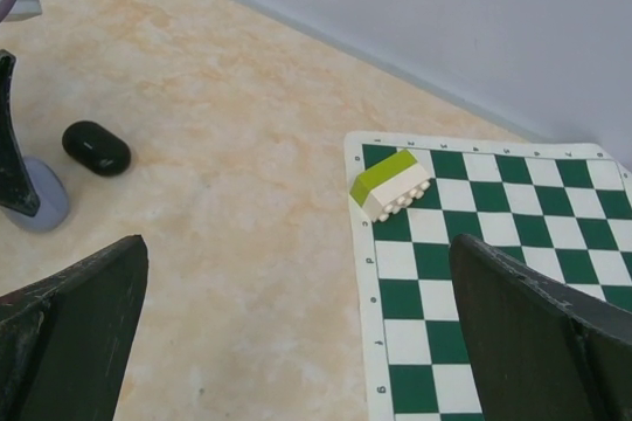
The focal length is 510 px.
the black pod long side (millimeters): 66
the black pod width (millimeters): 37
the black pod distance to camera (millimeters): 451
